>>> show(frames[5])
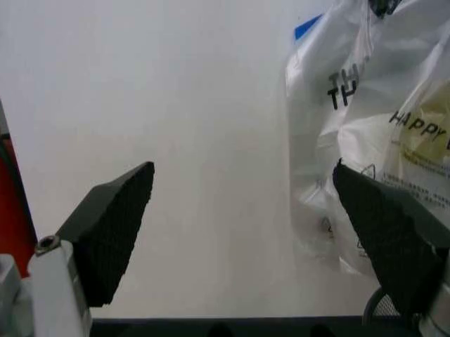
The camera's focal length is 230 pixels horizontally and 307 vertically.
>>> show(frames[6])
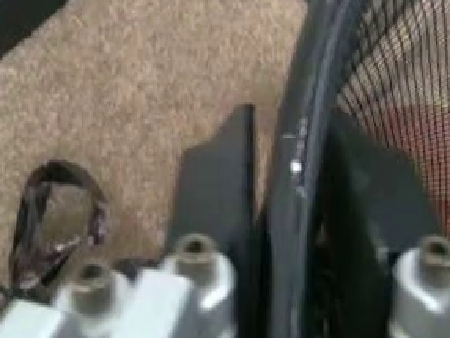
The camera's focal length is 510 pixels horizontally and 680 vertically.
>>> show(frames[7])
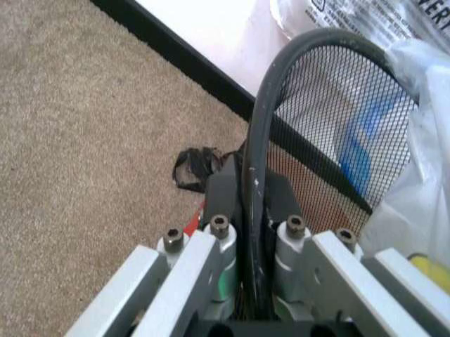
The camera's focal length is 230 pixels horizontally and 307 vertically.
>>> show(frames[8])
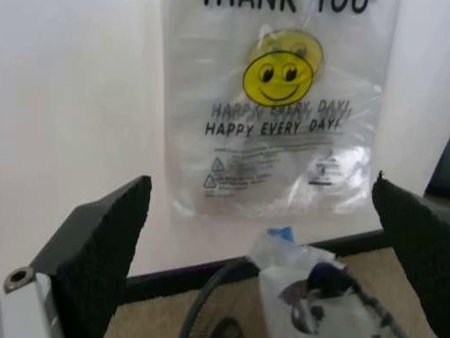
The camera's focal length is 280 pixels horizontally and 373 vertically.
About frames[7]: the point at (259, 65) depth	42 centimetres.
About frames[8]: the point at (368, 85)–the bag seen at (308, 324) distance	33 centimetres.
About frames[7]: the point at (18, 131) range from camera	29 centimetres.
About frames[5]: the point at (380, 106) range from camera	35 centimetres.
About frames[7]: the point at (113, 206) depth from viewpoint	32 centimetres.
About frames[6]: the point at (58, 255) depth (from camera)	32 centimetres.
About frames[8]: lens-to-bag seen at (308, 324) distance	21 centimetres.
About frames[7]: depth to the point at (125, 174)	35 centimetres.
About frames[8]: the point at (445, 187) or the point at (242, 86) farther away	The point at (445, 187).
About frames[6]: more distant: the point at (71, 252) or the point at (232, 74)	The point at (232, 74).
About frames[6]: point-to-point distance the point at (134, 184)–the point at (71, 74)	7 centimetres.
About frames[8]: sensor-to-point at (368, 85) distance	43 centimetres.
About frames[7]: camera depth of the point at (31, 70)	32 centimetres.
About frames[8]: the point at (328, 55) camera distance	40 centimetres.
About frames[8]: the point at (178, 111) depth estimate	39 centimetres.
